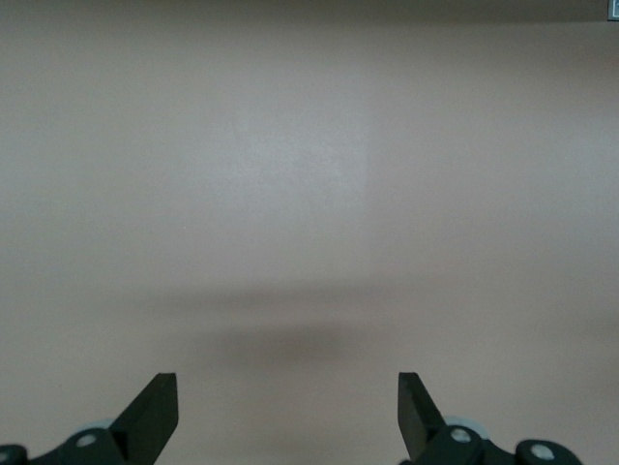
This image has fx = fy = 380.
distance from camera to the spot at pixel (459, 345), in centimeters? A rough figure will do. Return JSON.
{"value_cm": 59}
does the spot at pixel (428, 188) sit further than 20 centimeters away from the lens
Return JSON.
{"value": true}
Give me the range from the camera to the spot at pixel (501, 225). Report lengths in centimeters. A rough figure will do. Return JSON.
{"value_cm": 59}
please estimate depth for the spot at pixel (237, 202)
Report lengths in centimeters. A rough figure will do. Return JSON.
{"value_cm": 56}
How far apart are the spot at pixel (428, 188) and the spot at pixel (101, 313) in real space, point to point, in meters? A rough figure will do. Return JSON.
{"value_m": 0.53}
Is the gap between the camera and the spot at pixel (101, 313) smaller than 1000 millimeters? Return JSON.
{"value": true}
